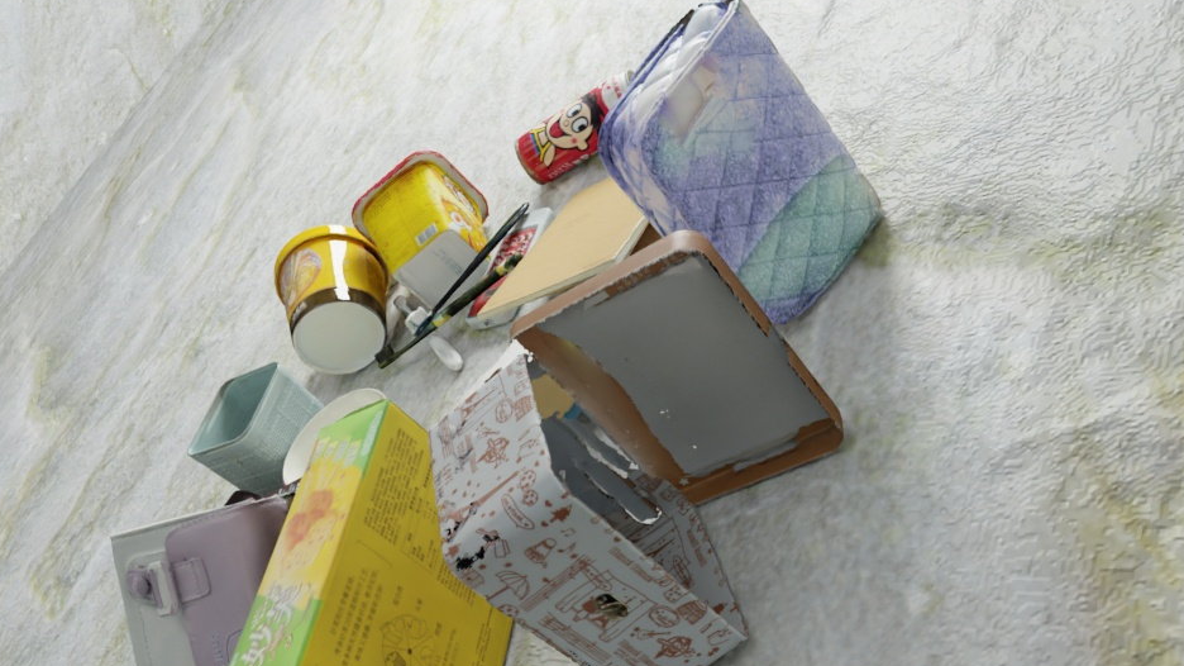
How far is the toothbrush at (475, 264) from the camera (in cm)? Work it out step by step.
Edges: (528, 204), (414, 337)
Physical span across the line of sight ≈ 16.2 cm
Span in the image = √((528 - 414)² + (337 - 204)²) = 175 px
Focal length ≈ 1160 px
Depth = focal length × physical span / span in the image = 1160 × 16.2 / 175 = 107.4 cm
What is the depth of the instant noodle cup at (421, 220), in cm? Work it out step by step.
Edges: (379, 179), (467, 267)
Physical span across the line of sight ≈ 12.1 cm
Span in the image = √((467 - 379)² + (267 - 179)²) = 124 px
Depth = focal length × physical span / span in the image = 1160 × 12.1 / 124 = 113.2 cm
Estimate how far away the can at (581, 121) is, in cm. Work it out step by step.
Edges: (516, 149), (632, 75)
Physical span across the line of sight ≈ 13.3 cm
Span in the image = √((632 - 516)² + (149 - 75)²) = 138 px
Depth = focal length × physical span / span in the image = 1160 × 13.3 / 138 = 111.8 cm
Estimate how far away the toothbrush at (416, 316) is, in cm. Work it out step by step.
Edges: (396, 291), (457, 371)
Physical span across the line of sight ≈ 9.7 cm
Span in the image = √((457 - 396)² + (371 - 291)²) = 101 px
Depth = focal length × physical span / span in the image = 1160 × 9.7 / 101 = 111.4 cm
